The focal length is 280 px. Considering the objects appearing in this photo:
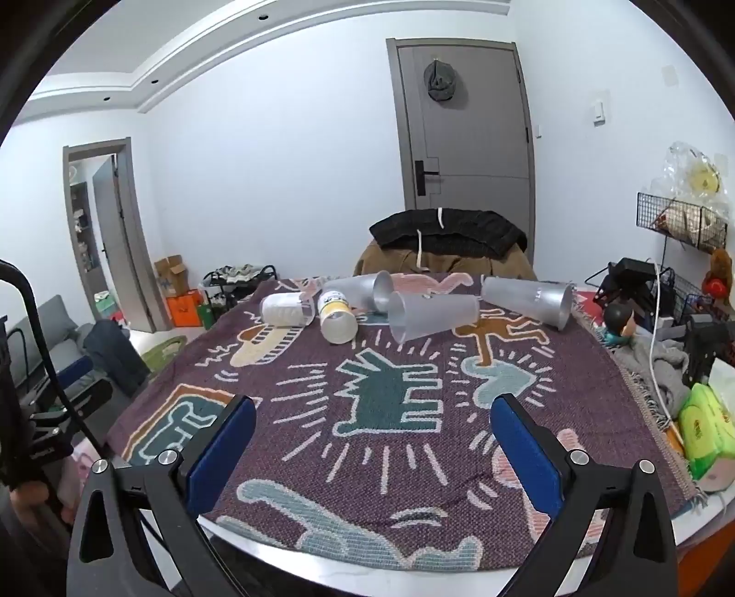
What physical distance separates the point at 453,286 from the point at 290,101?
6.057ft

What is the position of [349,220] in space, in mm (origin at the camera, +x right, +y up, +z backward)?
(-155, 652, -1868)

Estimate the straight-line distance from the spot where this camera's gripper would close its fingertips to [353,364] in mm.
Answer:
312

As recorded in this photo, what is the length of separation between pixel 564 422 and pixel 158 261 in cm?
310.1

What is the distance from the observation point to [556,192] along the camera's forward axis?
1.224 m

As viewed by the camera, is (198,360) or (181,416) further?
(198,360)

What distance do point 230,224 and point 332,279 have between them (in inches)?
72.27

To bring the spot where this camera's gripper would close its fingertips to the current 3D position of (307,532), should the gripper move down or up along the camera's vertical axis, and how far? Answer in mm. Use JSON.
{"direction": "down", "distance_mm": 161}

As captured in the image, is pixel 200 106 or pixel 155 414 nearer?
pixel 155 414

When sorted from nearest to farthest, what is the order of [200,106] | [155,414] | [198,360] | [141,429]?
[141,429] < [155,414] < [198,360] < [200,106]

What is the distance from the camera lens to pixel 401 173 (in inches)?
65.45

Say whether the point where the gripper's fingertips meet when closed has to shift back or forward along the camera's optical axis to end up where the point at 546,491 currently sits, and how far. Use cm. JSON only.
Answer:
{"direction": "back", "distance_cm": 7.0}

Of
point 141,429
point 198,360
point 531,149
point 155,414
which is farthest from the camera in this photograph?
point 531,149

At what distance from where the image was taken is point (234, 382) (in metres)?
0.413

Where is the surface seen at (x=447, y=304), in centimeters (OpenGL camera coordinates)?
(12.7, 1.8, -46.2)

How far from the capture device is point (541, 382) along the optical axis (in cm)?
33.7

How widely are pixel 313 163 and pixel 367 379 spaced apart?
1777 millimetres

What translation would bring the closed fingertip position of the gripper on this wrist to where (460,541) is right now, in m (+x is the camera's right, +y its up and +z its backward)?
(0.074, -0.157, -0.046)

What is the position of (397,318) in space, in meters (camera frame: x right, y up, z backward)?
(0.043, -0.005, -0.475)

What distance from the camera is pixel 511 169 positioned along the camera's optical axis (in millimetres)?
1507

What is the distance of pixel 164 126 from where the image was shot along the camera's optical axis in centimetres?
161.1

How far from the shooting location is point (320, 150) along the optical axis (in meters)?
1.662

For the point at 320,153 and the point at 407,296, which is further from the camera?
the point at 320,153

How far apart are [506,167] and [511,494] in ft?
6.177

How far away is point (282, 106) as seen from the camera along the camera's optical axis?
152.8 centimetres

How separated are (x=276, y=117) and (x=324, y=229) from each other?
3.090 feet

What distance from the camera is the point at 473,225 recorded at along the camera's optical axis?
30.64 inches
